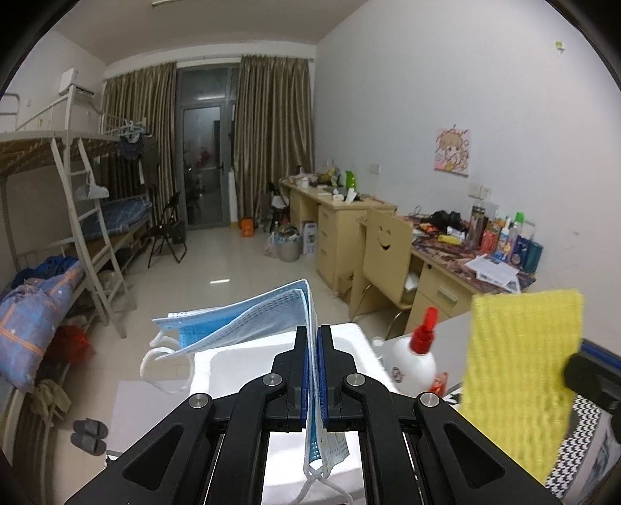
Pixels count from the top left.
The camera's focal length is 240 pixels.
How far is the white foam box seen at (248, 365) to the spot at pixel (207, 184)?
It's about 364 cm.
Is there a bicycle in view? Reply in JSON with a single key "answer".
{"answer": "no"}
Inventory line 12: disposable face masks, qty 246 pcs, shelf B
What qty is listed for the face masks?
The listed quantity is 246 pcs.
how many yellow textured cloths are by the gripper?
just one
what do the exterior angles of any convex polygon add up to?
360 degrees
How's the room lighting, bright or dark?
fairly bright, indoor light
